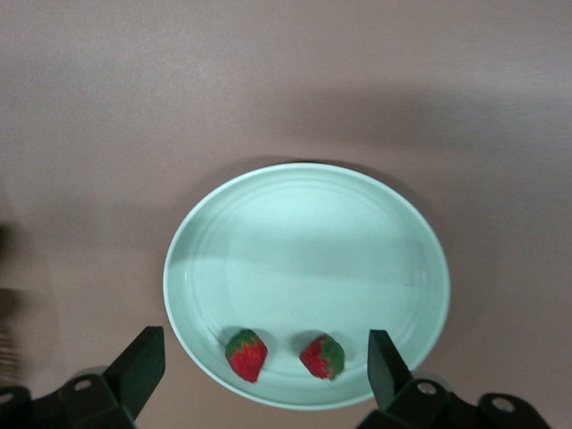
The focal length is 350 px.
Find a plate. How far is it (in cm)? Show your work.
Pixel: (305, 192)
Edges: (163, 286), (450, 286)
Span in pixels = 450 − 163 = 287 px
Actual span ≈ 19.7 cm
Depth = focal length × actual span / span in pixels = 350 × 19.7 / 287 = 24.0 cm
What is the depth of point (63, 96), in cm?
22.9
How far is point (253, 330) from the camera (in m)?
0.281
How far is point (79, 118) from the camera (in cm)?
23.3
